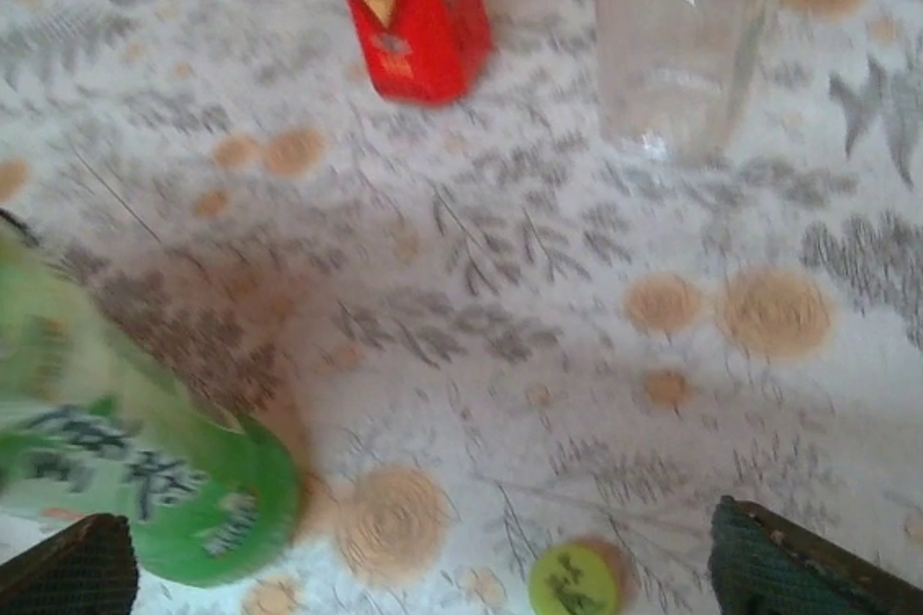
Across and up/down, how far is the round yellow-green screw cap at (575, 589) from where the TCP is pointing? right: 2.1 in, down: 4.0 in
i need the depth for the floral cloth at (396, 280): approximately 12.0 in
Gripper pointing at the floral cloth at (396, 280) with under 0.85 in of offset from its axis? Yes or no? no
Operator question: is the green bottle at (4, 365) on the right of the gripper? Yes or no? no
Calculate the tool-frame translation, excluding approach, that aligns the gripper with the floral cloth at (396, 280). left: 0.3 in, down: 1.8 in
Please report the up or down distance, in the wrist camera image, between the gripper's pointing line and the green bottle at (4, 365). up: 0.3 in
